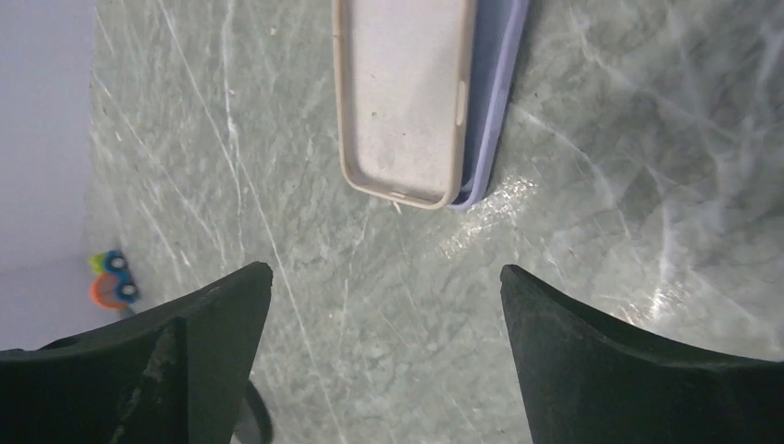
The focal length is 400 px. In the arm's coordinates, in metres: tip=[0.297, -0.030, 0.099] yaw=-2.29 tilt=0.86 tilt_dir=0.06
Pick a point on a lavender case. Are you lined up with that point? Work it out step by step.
Lavender case: at (496, 102)
Going straight down, the gripper lands at: (489, 218)
Gap right in the picture ≈ 0.004 m
Gap up in the picture ≈ 0.059 m
Picture right, in the arm's axes = (cos(yaw), sin(yaw)) = (cos(-2.29), sin(-2.29)) = (-0.659, -0.752)
Picture up, in the arm's axes = (-sin(yaw), cos(yaw)) = (0.752, -0.659)
Move = gap right × picture right + gap up × picture up = 0.004 × (-0.659, -0.752) + 0.059 × (0.752, -0.659) = (0.042, -0.042) m
Target = tip + move = (0.297, -0.030) + (0.042, -0.042) = (0.339, -0.072) m
Distance to move = √(0.042² + (-0.042)²) = 0.059 m
Lined up (within 0.02 m)? 0.059 ≥ 0.02, so no
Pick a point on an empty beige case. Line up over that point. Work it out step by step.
Empty beige case: at (402, 92)
Going straight down, the gripper lands at: (489, 218)
Gap right in the picture ≈ -0.055 m
Gap up in the picture ≈ 0.063 m
Picture right, in the arm's axes = (cos(yaw), sin(yaw)) = (cos(-2.29), sin(-2.29)) = (-0.659, -0.752)
Picture up, in the arm's axes = (-sin(yaw), cos(yaw)) = (0.752, -0.659)
Move = gap right × picture right + gap up × picture up = -0.055 × (-0.659, -0.752) + 0.063 × (0.752, -0.659) = (0.084, 0.000) m
Target = tip + move = (0.297, -0.030) + (0.084, 0.000) = (0.381, -0.030) m
Distance to move = √(0.084² + 0.000²) = 0.084 m
Lined up before moving (within 0.02 m)? 0.084 ≥ 0.02, so no
